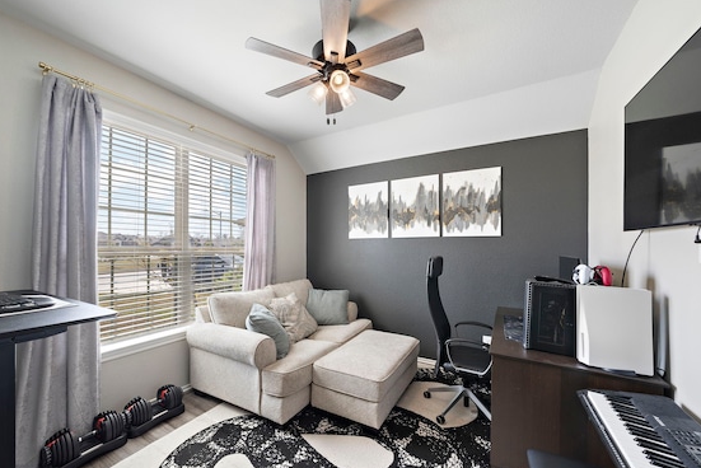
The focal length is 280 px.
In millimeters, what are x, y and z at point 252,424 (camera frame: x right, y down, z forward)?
(-745, 1431, 2064)

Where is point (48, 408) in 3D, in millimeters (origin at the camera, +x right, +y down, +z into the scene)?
(-1848, 1070, 1615)

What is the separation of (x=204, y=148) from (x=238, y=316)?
170cm

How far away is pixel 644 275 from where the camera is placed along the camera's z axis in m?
1.59

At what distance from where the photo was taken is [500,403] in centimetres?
158

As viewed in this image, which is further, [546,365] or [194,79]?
[194,79]

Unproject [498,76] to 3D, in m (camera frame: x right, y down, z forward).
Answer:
(1.19, -1.28, 2.42)

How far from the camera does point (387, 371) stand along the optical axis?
209cm

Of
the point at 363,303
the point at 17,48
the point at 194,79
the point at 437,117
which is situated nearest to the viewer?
the point at 17,48

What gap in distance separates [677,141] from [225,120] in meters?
3.28

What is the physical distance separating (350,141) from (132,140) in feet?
7.26

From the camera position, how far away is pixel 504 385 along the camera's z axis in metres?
1.57

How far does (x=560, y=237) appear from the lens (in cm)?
279

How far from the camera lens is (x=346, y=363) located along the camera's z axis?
7.22ft

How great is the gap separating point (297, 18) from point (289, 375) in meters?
2.36

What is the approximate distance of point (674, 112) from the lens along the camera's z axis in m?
1.18

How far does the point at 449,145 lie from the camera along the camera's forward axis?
3207 mm

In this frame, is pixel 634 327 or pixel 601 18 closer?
pixel 634 327

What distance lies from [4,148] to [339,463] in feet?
9.08

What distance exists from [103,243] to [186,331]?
0.98m

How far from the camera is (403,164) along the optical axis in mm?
3502

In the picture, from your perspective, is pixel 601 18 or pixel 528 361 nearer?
pixel 528 361

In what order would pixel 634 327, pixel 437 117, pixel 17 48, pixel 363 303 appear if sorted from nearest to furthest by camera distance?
pixel 634 327, pixel 17 48, pixel 437 117, pixel 363 303
